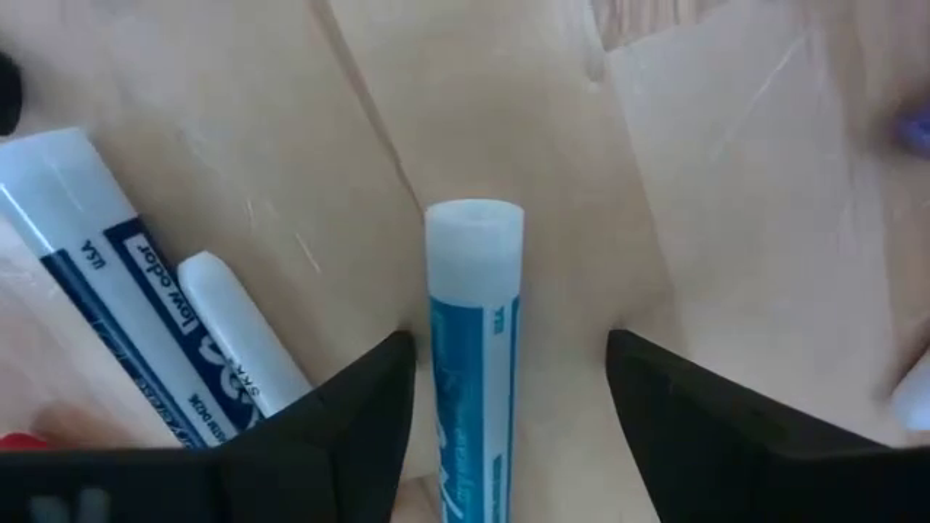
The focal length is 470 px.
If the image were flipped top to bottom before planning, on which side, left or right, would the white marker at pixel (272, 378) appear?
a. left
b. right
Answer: a.
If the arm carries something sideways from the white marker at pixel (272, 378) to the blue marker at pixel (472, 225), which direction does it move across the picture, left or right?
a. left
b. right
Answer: b.
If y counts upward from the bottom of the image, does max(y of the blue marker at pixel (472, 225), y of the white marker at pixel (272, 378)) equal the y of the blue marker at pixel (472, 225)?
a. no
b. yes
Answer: b.
